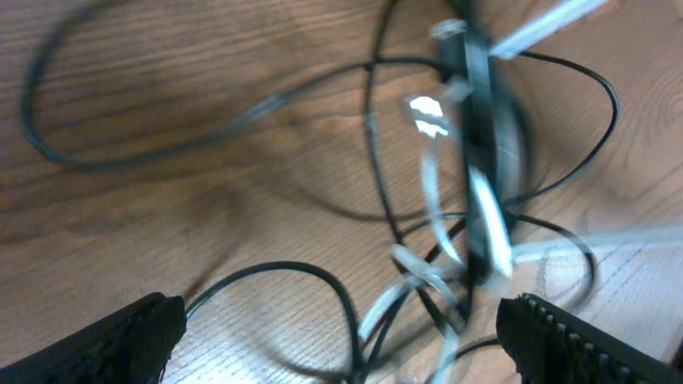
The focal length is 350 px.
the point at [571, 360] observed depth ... 66 millimeters.
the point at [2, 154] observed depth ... 172 millimeters.
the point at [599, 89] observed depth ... 423 millimeters.
